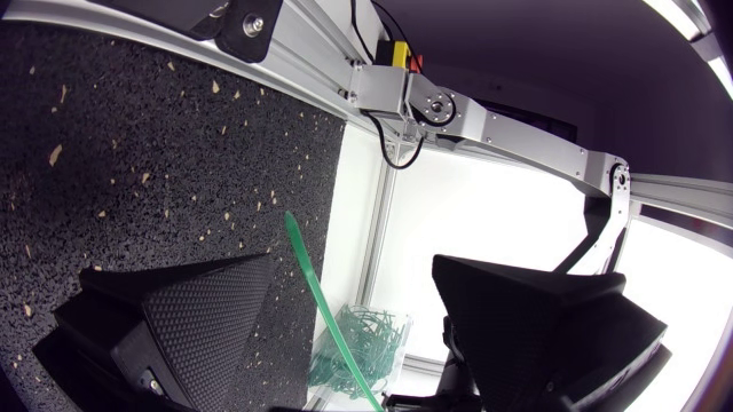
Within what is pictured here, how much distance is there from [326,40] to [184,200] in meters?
0.185

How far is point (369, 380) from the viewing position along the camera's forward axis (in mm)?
384

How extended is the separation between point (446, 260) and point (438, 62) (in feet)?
9.532

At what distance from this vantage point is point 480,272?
2.65 inches

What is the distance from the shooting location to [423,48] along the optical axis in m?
2.198

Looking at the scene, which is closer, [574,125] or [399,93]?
[399,93]

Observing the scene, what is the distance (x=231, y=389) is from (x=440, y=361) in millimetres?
782

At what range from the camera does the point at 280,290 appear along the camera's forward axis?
0.270 metres

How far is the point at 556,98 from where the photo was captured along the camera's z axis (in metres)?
2.118

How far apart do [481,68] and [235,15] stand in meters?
2.828

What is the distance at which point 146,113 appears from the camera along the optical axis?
0.095 metres

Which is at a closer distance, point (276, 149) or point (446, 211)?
point (276, 149)

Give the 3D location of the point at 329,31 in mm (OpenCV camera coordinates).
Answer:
(-24, -147, 204)

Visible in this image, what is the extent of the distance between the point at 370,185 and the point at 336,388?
1.545 feet

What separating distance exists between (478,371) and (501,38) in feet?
7.360

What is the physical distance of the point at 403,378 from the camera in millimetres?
700

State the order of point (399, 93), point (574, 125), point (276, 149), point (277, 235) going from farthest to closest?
point (574, 125)
point (399, 93)
point (277, 235)
point (276, 149)

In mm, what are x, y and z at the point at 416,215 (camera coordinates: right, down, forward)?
(172, 64, 726)

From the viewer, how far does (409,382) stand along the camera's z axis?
0.678 m

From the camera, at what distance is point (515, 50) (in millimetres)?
1644

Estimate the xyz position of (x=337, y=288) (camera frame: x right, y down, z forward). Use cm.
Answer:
(-4.0, 20.7, 53.4)

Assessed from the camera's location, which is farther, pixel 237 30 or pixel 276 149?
pixel 276 149

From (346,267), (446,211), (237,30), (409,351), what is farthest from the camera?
(409,351)
